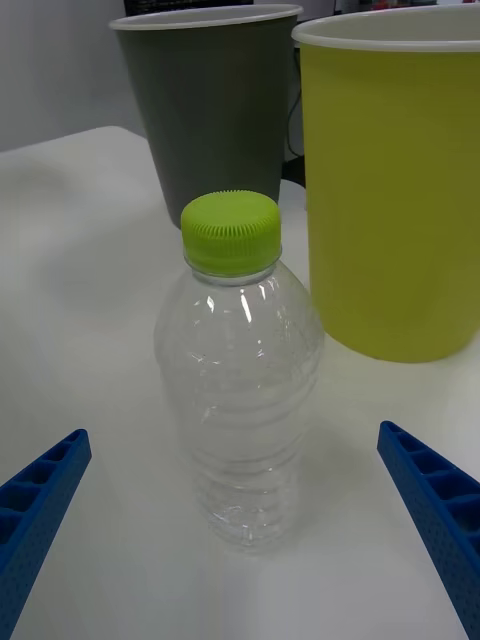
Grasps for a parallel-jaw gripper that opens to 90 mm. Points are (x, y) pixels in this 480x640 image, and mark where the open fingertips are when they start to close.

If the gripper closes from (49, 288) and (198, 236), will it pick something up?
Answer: No

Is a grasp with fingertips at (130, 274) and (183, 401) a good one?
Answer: No

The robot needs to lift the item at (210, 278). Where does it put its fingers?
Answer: [[155, 324], [317, 267]]

